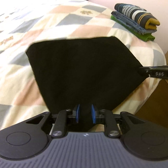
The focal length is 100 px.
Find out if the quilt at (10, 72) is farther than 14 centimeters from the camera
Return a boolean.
True
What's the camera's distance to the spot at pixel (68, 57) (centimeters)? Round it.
Around 21 centimeters.
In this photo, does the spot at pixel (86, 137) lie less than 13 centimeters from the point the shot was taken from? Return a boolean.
True
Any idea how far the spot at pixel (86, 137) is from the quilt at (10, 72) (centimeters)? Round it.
Around 27 centimeters.
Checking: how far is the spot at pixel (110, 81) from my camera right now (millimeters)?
Around 222 millimeters.
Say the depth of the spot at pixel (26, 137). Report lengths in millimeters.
Around 52 millimeters.
